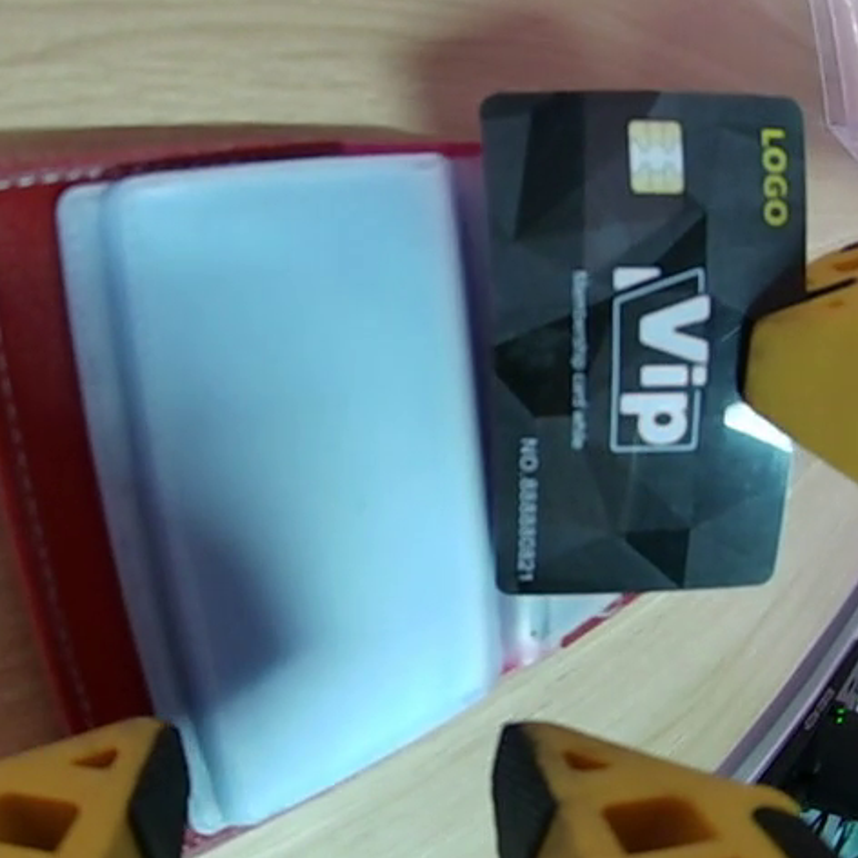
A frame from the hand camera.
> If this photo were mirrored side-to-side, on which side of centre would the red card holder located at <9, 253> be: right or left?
right
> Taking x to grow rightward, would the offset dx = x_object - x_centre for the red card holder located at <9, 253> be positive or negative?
negative
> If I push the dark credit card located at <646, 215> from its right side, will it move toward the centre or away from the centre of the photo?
toward the centre
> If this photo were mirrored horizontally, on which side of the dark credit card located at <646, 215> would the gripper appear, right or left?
right
